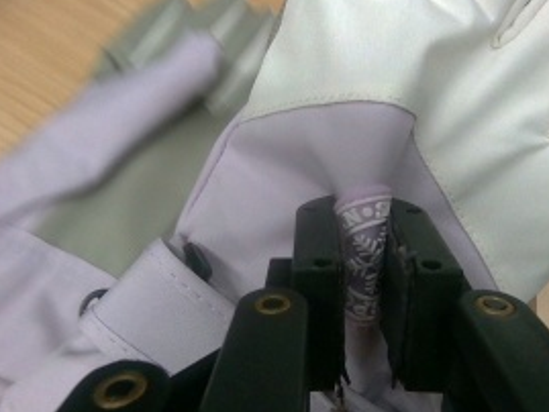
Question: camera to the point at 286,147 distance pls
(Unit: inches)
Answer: around 4 inches

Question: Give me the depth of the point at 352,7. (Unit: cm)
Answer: around 10 centimeters

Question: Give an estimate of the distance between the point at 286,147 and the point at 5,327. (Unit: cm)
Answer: around 19 centimeters

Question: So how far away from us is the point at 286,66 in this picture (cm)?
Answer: around 10 centimeters

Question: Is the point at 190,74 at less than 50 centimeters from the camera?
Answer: yep

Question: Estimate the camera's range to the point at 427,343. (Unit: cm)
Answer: around 7 centimeters

